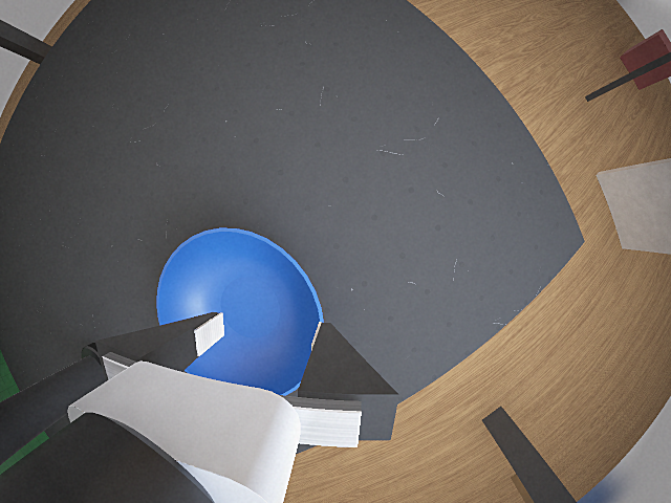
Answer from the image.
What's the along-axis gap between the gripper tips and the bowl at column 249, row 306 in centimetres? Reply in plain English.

The bowl at column 249, row 306 is 12.0 cm ahead.

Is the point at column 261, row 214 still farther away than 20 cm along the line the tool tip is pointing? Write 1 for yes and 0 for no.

0

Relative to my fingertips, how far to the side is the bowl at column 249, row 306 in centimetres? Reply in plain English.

Maybe 6.0 cm to the left.

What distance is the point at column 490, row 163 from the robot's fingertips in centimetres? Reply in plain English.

I estimate 27.1 cm.

